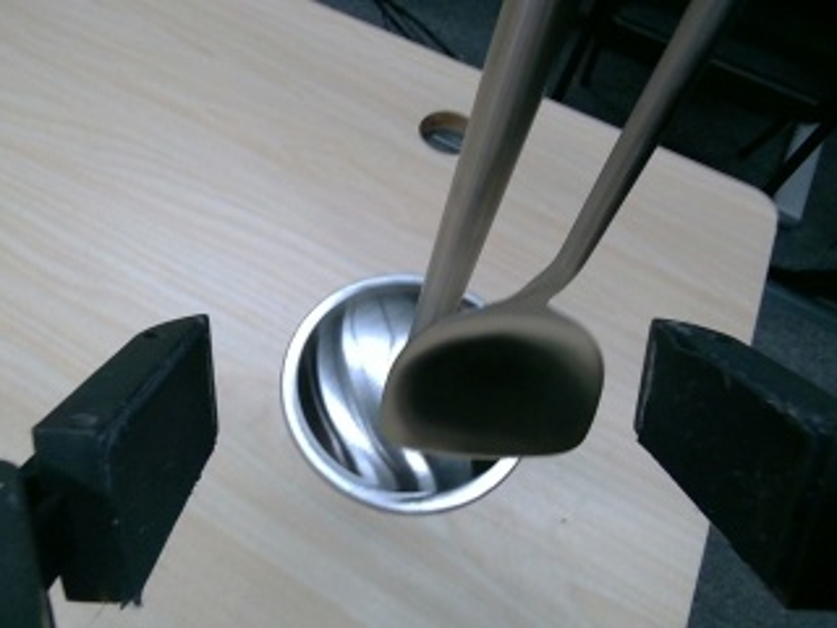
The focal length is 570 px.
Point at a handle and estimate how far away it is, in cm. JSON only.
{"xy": [524, 48], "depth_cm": 13.9}
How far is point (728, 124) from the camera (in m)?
1.423
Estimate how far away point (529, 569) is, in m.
0.288
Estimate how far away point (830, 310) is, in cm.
115.5
